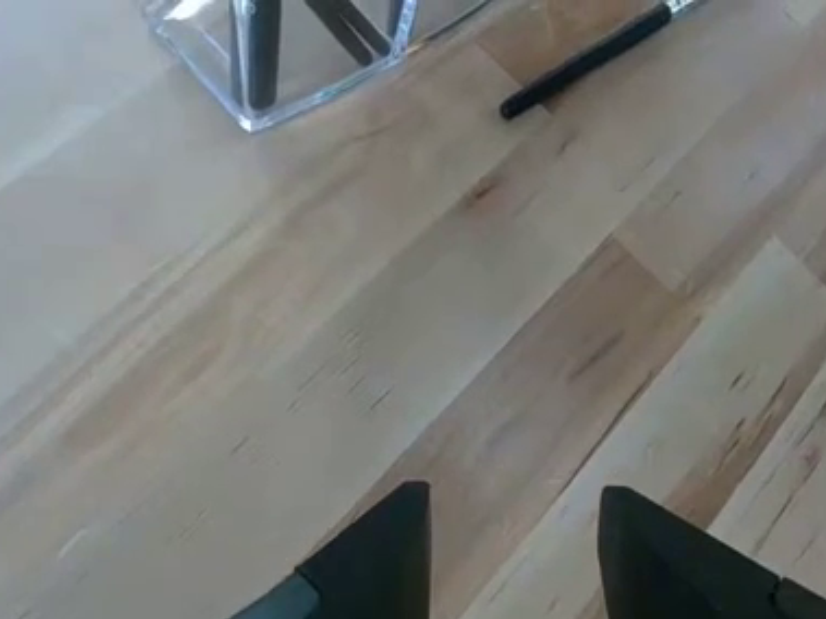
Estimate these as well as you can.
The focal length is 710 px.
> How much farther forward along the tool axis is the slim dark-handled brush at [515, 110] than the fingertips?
16.5 cm.
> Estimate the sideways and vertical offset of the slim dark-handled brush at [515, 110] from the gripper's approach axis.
Right: 0.7 cm, then up: 6.6 cm.
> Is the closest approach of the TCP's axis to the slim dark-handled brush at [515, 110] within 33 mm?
Nope.
